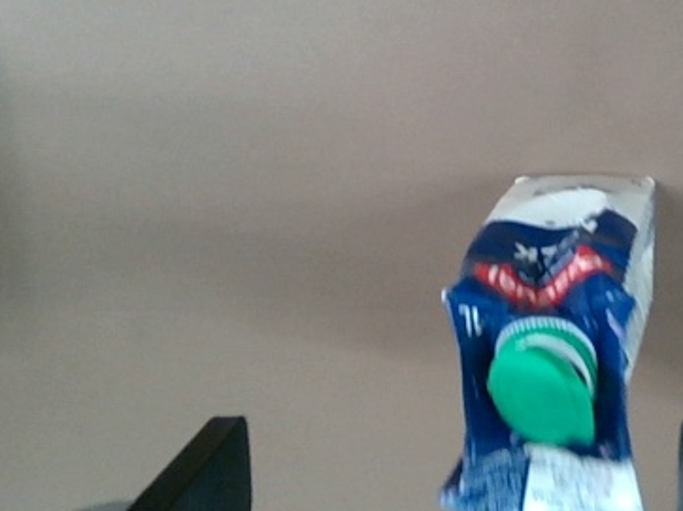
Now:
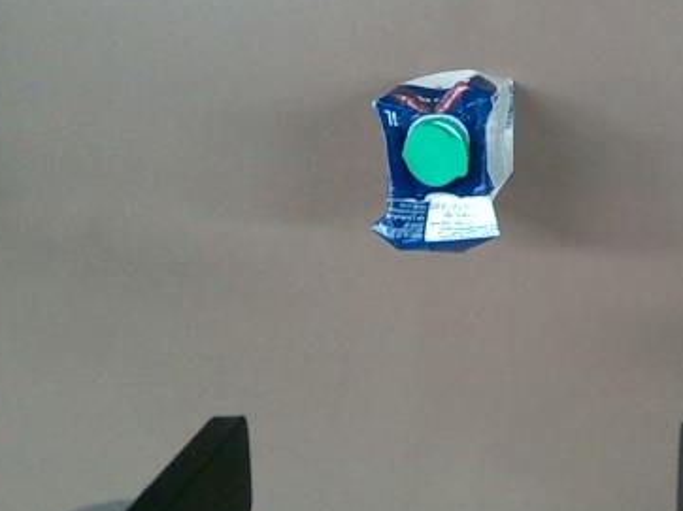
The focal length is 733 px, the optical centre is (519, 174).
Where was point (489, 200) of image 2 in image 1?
[627, 466]
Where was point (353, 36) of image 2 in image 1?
[439, 119]
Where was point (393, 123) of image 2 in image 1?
[474, 329]
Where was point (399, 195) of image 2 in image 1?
[480, 448]
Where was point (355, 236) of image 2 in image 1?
[441, 375]
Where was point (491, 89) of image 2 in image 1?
[630, 238]
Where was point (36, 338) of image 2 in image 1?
[75, 466]
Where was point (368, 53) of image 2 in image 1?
[458, 141]
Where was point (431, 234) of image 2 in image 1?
out of view
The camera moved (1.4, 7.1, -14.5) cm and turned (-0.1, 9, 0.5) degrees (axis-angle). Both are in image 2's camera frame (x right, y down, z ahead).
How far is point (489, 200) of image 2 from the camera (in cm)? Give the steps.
In image 1: (627, 466)
Lens distortion: small
Without the rotation = (627, 466) rotated by (0.1, -9, -0.5) degrees = (514, 461)
Parallax in y = 461 − 200 = 261 px
Pixels from centre = 461 − 174 = 287 px
Depth = (focal length × move down − pixels from centre × move ahead) ÷ parallax = (733 × 7.1 − 287 × (-14.5)) ÷ 261 = (5204.3 − (-4161.5)) ÷ 261 = 9365.8 ÷ 261 = 35.9 cm
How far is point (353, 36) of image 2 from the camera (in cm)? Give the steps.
In image 1: (439, 119)
Lens distortion: small
Without the rotation = (439, 119) rotated by (0.1, -9, -0.5) degrees = (319, 117)
Parallax in y = 117 − 36 = 81 px
Pixels from centre = 117 − 174 = -57 px
Depth = (focal length × move down − pixels from centre × move ahead) ÷ parallax = (733 × 7.1 − (-57) × (-14.5)) ÷ 81 = (5204.3 − 826.5) ÷ 81 = 4377.8 ÷ 81 = 54.0 cm
